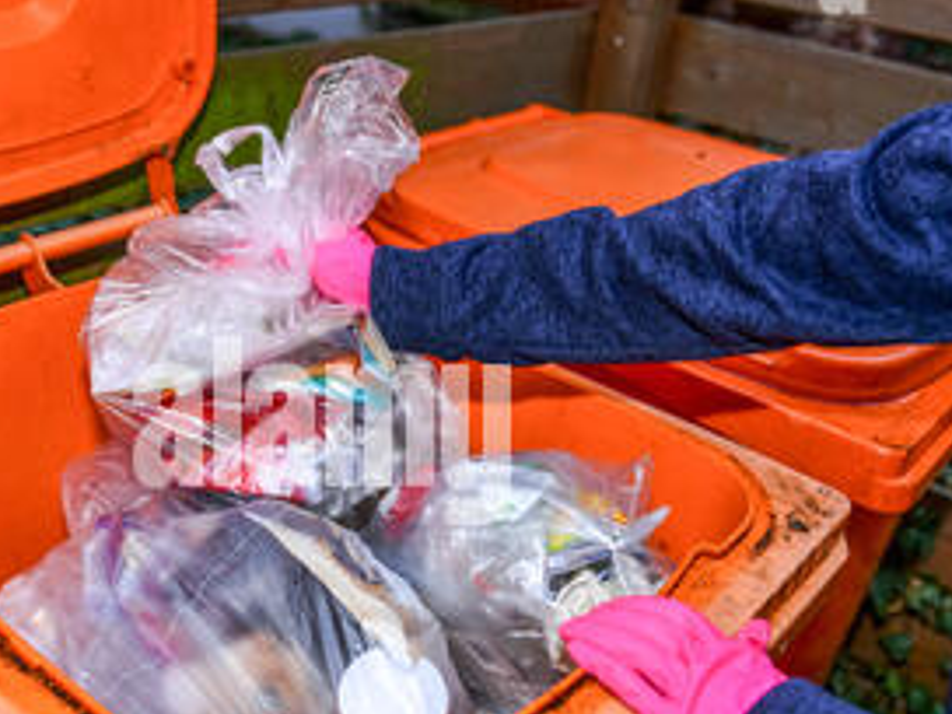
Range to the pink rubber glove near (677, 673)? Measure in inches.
It's about 31.8 inches away.
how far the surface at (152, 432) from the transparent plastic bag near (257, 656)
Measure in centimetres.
About 28.2 centimetres apart.
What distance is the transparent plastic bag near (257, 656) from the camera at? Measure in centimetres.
Somewhere near 89.4 centimetres.
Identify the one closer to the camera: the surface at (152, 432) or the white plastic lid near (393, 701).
The white plastic lid near (393, 701), by the look of it.
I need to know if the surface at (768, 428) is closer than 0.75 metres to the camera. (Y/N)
N.
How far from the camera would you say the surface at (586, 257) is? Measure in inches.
Depth: 39.0 inches.
